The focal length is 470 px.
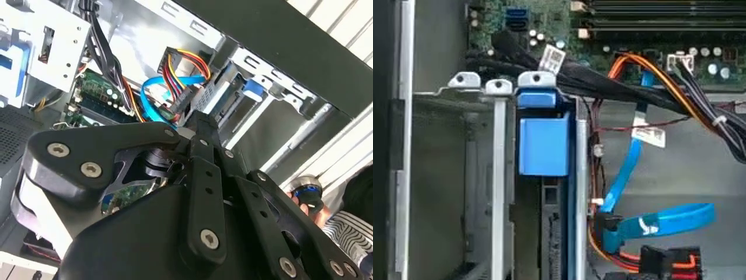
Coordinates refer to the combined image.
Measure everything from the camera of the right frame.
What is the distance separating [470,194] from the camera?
38.0 centimetres

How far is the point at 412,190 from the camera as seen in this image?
27.4 cm

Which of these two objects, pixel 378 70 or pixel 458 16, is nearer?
pixel 378 70

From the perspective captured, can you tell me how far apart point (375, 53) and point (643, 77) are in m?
0.173

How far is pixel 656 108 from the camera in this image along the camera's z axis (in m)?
0.319

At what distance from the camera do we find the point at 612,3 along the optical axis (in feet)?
1.135

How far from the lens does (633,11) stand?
0.344 metres

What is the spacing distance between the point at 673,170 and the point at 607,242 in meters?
0.126

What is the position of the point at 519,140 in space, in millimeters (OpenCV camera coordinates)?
(-18, 0, 222)

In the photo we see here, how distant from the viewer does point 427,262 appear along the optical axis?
28.4cm

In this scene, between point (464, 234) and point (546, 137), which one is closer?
point (546, 137)

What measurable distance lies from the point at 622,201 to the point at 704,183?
0.215 feet

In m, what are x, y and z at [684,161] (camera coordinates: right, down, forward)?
(0.099, 0.017, 0.365)

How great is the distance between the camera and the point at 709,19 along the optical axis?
1.114ft

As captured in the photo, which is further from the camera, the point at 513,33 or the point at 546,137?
the point at 513,33

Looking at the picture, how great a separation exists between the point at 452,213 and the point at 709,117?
19.0 cm

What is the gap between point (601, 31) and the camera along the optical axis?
32.6 centimetres
